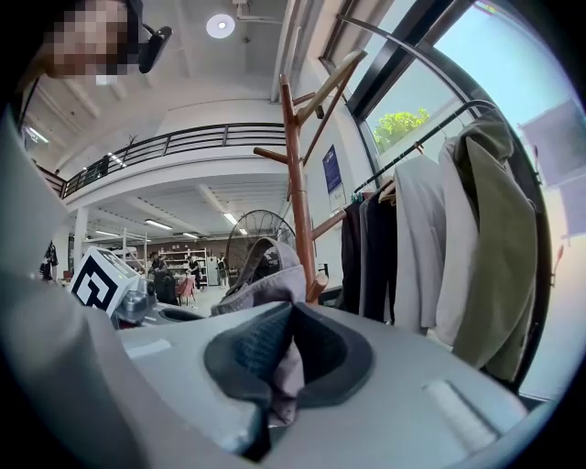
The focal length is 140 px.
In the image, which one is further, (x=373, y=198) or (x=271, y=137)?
(x=271, y=137)

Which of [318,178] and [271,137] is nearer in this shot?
[318,178]

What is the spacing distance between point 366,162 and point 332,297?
124.4 centimetres

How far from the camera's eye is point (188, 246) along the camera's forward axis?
3888 millimetres

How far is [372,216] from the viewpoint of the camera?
582 mm

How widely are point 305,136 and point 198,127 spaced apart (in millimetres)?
2108

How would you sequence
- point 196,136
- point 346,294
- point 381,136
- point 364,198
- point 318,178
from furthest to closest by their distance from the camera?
point 196,136 > point 318,178 > point 381,136 > point 364,198 > point 346,294

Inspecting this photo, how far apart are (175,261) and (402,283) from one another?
5.592m

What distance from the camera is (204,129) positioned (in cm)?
199.6

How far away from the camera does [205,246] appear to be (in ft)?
12.910

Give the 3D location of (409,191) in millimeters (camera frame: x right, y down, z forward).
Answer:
(401, -149, 389)

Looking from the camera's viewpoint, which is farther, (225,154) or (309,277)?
(225,154)

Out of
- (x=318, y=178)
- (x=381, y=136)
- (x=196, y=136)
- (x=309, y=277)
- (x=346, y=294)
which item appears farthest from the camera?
(x=196, y=136)

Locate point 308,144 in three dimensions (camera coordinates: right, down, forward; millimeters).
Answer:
(211, -1392, 1908)

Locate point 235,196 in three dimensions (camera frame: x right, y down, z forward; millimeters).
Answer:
(-1373, -892, 3039)

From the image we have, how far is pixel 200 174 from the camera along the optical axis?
1730mm

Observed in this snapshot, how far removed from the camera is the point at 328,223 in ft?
0.868

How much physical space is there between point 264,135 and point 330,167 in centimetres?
175.2

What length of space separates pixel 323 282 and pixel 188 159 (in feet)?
8.347

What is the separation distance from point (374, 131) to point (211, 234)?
4.639 m

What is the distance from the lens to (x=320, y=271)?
153.1cm

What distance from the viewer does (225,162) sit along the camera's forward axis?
1.821m

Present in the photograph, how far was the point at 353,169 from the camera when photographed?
3.451 feet
